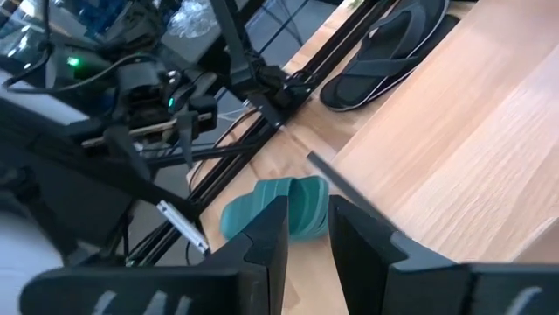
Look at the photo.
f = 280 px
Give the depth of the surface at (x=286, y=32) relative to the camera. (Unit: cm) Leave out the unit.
285.6
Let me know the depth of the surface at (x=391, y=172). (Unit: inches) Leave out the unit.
11.8
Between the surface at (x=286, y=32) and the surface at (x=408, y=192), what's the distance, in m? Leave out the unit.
2.888
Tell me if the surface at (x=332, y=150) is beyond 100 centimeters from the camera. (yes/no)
No
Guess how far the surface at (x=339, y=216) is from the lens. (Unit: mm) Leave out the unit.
90
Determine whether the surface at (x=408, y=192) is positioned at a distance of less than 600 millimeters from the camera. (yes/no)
Yes
